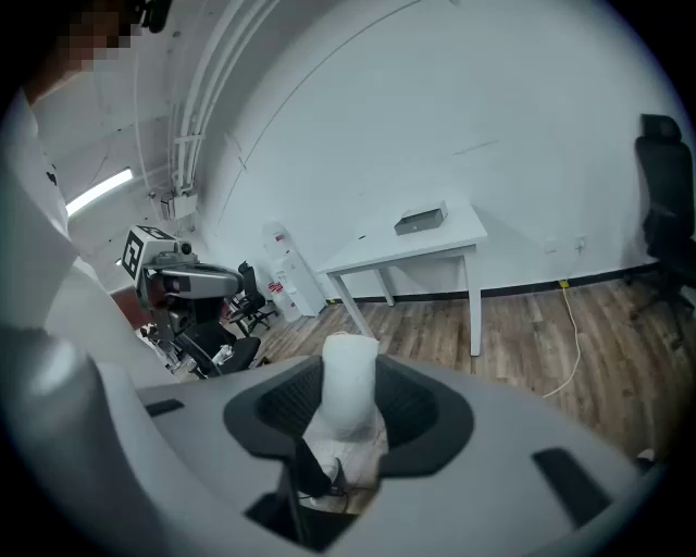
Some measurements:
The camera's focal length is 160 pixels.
Measured in 3D, the distance from the white table at pixel x=458, y=242 to point x=342, y=338 is 531 mm.
The depth of the white table at pixel x=458, y=242 is 467 mm.
Between point x=342, y=338 and point x=260, y=357, the object deeper in the scene is point x=260, y=357.
The nearer to the camera, of point x=426, y=132 and point x=210, y=244, is point x=426, y=132.
